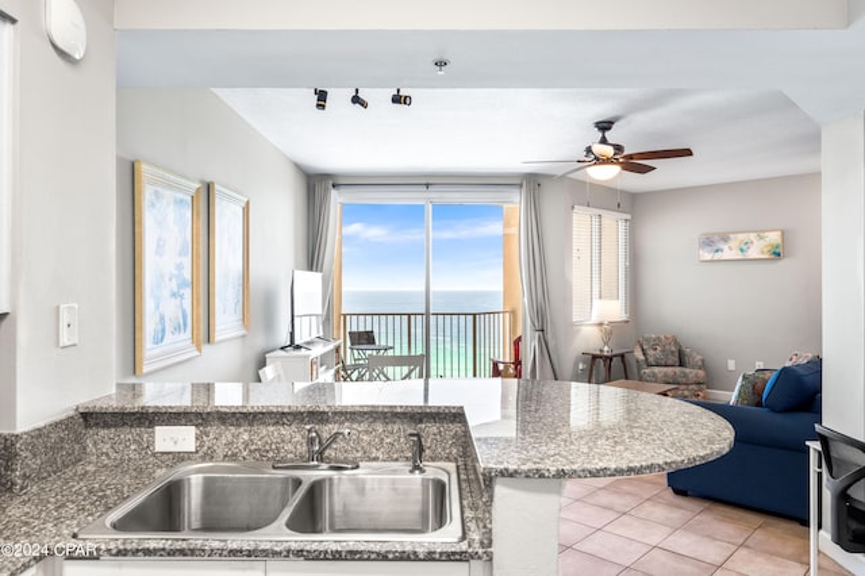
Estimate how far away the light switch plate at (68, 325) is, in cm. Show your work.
Opposite edges: (68, 303), (68, 347)
True size: about 12.0 cm
Size in pixels = 347 - 303 = 44 px
Focal length: about 550 px
Depth = focal length * true size / size in pixels = 550 * 12.0 / 44 = 150.0 cm
